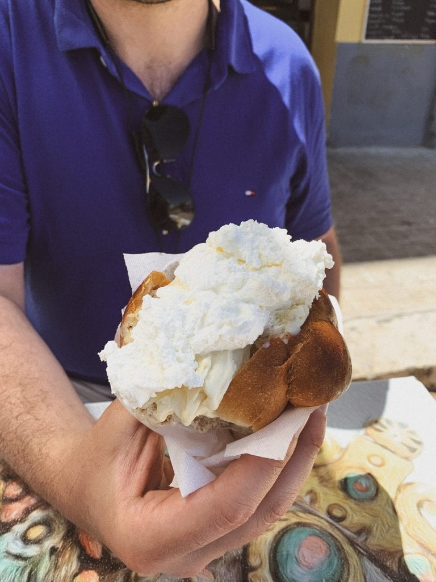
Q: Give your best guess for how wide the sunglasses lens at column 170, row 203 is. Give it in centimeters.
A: 6.2 cm
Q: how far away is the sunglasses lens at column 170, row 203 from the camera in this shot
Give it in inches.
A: 31.4 in
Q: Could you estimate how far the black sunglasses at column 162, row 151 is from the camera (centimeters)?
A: 80.1 cm
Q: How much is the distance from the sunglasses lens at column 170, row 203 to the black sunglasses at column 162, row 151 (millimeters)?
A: 56 mm
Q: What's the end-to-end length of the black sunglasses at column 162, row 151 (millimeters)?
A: 131 mm
